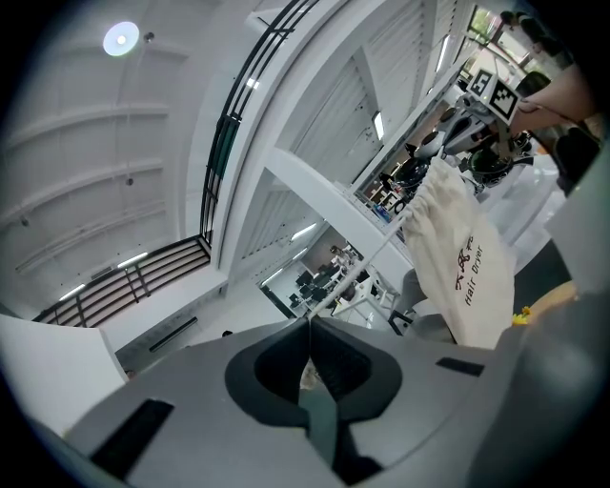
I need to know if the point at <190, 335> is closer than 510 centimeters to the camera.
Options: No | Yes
Yes
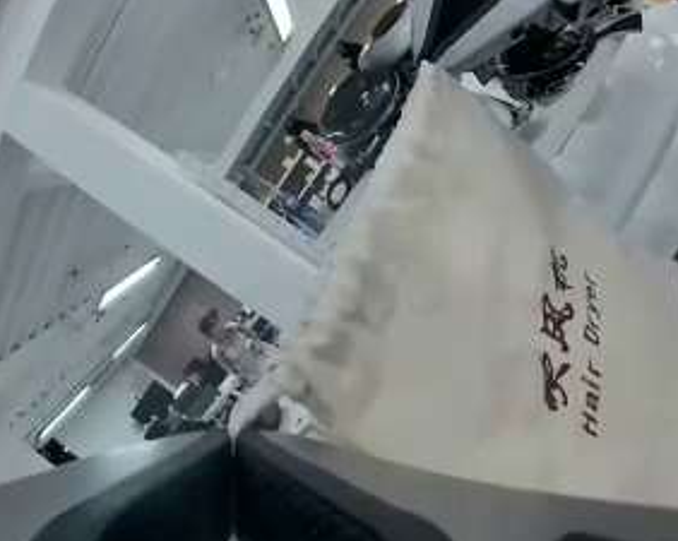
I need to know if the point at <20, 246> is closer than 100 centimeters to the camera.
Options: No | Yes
No
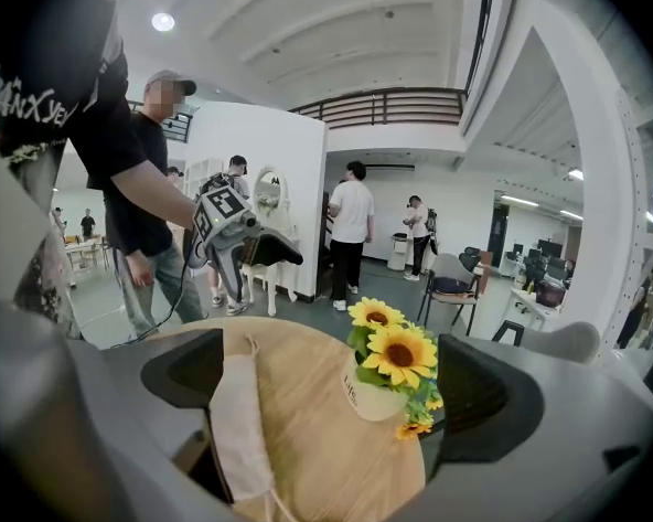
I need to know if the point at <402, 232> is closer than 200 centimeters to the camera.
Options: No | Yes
No
